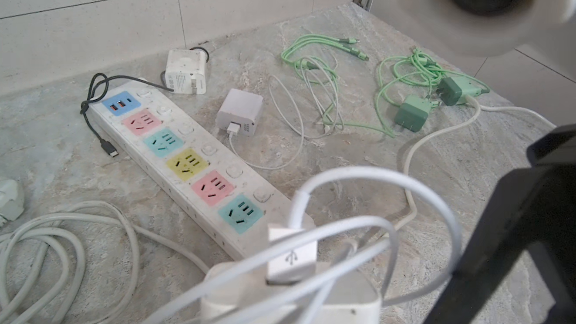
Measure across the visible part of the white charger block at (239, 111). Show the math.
Real size ≈ 5.2 cm
Edge pixels: (220, 106), (258, 117)
Apparent size = √((258 - 220)² + (117 - 106)²) = 40 px
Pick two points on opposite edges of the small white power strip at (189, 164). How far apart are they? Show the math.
Real size ≈ 8.2 cm
Edge pixels: (166, 191), (214, 137)
Apparent size = √((214 - 166)² + (191 - 137)²) = 72 px
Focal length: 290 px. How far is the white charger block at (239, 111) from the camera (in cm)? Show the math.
Depth = focal length × real size / apparent size = 290 × 5.2 / 40 = 37.7 cm
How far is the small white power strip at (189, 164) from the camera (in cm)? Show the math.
Depth = focal length × real size / apparent size = 290 × 8.2 / 72 = 33.0 cm
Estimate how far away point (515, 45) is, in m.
0.069
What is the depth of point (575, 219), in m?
0.091
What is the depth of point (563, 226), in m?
0.091
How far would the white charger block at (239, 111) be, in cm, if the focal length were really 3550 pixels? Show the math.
Depth = focal length × real size / apparent size = 3550 × 5.2 / 40 = 461.5 cm
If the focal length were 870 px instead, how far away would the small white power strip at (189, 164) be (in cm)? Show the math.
Depth = focal length × real size / apparent size = 870 × 8.2 / 72 = 99.1 cm
